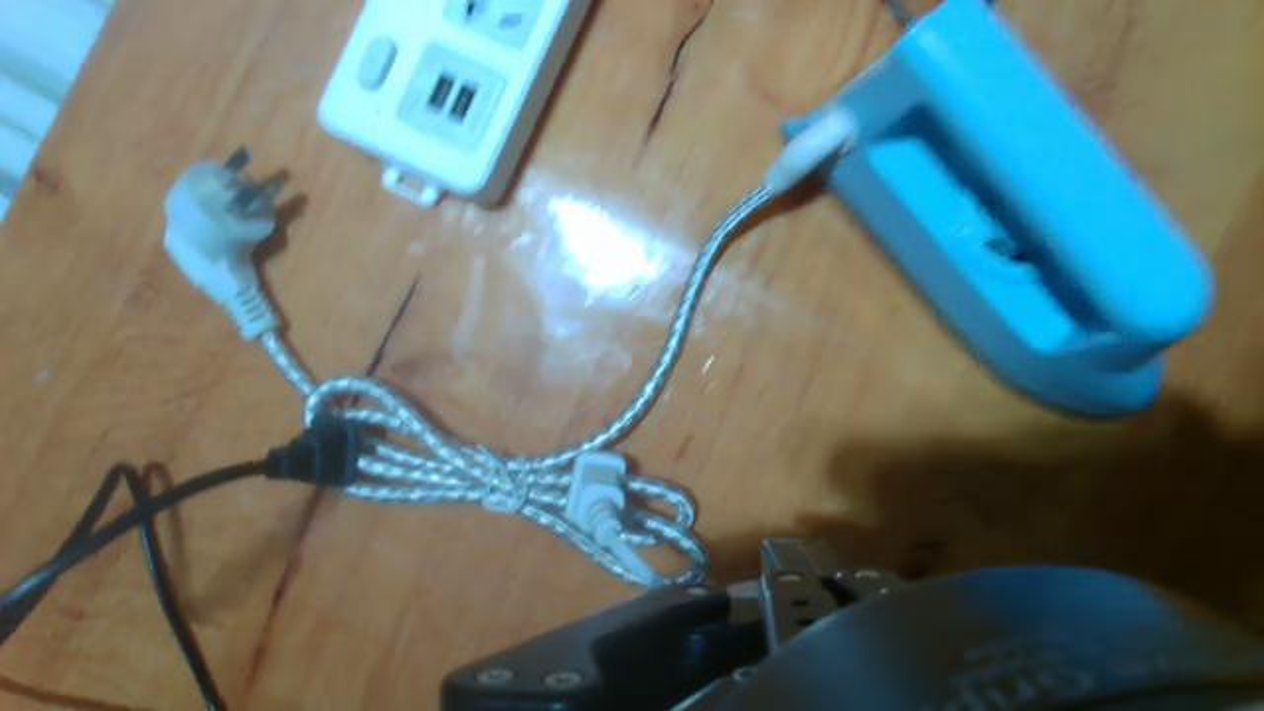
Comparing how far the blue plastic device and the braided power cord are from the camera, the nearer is the blue plastic device.
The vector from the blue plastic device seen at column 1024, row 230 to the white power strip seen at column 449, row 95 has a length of 20.7cm.
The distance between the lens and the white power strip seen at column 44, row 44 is 37.5cm.
